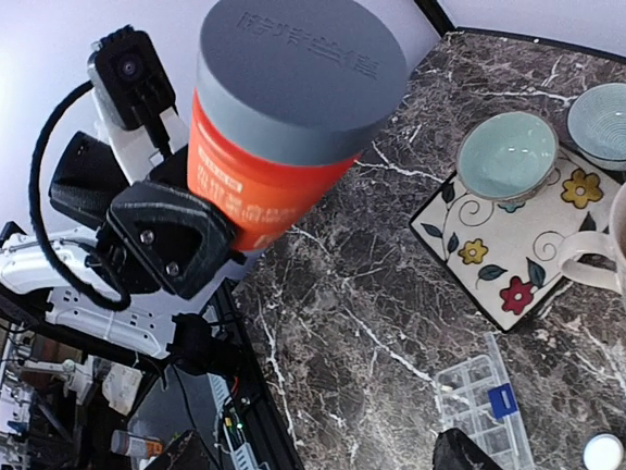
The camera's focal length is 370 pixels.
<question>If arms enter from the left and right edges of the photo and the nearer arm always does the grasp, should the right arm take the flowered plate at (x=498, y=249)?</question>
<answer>Yes.</answer>
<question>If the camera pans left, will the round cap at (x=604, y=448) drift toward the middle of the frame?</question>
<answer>No.</answer>
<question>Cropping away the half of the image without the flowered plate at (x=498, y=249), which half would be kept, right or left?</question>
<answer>Right.</answer>
